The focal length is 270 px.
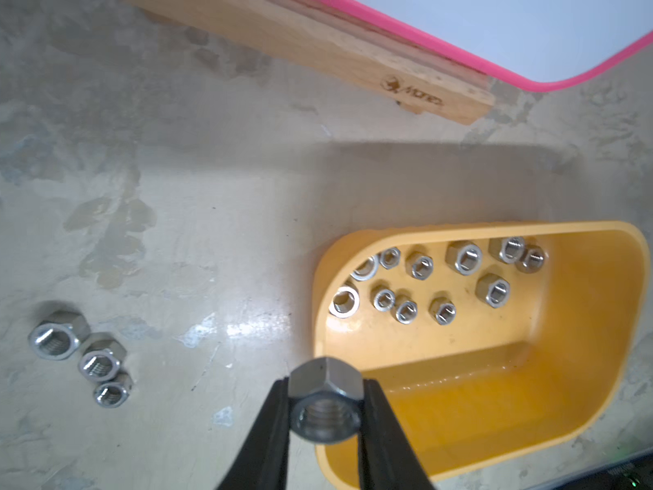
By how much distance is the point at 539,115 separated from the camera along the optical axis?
216mm

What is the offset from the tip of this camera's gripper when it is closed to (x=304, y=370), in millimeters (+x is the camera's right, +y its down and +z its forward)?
(-8, -11, -9)

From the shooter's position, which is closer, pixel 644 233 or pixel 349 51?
pixel 349 51

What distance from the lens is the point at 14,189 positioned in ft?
0.490

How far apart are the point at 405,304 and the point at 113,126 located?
0.721ft

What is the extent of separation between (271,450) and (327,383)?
0.023m

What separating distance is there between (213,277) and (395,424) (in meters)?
0.148

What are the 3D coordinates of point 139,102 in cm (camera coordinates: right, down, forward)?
(-10.5, -7.6, 15.3)

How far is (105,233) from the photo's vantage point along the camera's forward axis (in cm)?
16.5

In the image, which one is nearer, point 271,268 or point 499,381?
point 271,268

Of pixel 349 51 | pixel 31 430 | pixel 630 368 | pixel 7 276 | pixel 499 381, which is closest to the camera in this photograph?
pixel 349 51

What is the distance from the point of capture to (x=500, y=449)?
0.208 metres

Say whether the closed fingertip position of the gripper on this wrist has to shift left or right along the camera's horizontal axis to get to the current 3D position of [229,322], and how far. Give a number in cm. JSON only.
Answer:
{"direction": "left", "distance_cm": 7.0}

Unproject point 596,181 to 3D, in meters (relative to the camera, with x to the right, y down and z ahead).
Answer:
(0.247, -0.054, 0.247)

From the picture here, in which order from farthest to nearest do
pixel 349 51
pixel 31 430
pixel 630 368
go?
pixel 630 368 → pixel 31 430 → pixel 349 51

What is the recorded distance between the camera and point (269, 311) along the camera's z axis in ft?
0.660

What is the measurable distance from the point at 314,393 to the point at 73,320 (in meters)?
0.171

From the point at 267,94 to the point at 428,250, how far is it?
157mm

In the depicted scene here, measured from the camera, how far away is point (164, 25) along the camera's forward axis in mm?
148

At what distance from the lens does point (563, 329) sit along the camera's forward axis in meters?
0.250

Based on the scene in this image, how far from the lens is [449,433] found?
0.719 feet

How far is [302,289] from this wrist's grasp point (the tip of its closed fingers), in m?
0.109

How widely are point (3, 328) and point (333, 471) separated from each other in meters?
0.212

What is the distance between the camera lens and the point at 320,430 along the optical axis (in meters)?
0.087

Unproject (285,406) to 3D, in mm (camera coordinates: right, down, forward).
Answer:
(-11, 41, 76)

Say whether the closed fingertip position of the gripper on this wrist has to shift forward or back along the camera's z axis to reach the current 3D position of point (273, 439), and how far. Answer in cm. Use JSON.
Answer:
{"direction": "back", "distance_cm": 3.1}

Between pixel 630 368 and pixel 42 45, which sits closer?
pixel 42 45
